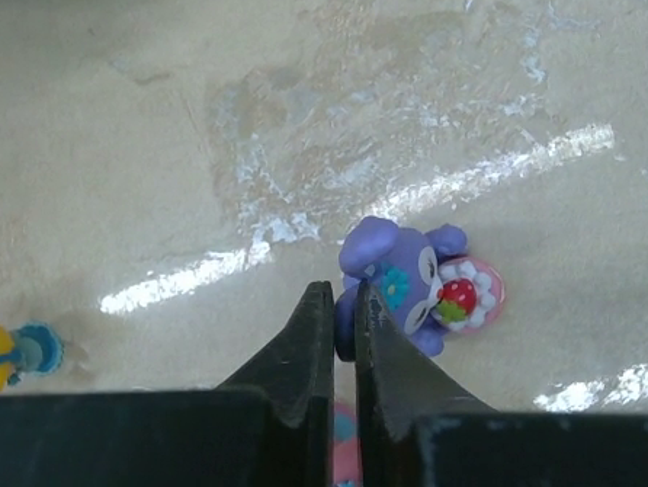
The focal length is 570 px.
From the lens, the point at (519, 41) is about 0.22 metres away.
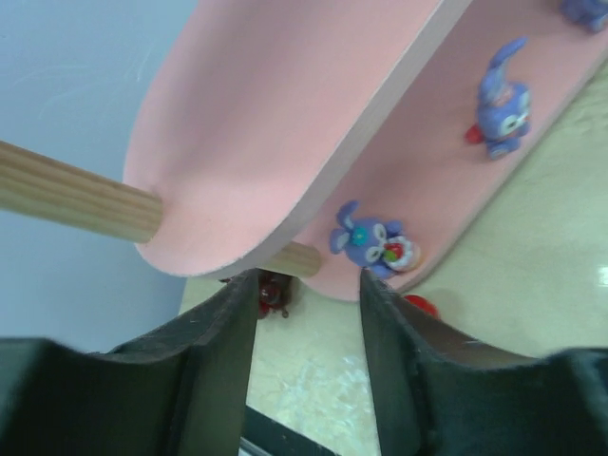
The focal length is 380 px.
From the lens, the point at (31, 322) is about 0.40 metres away.
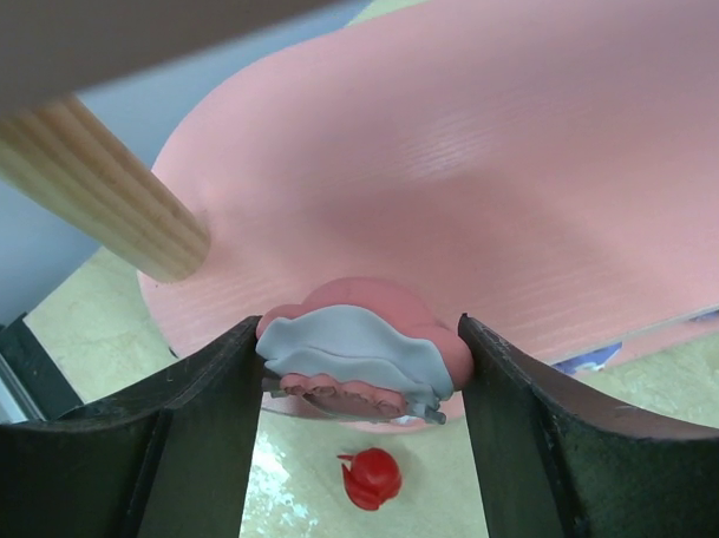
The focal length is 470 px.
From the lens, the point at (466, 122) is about 0.19 metres away.
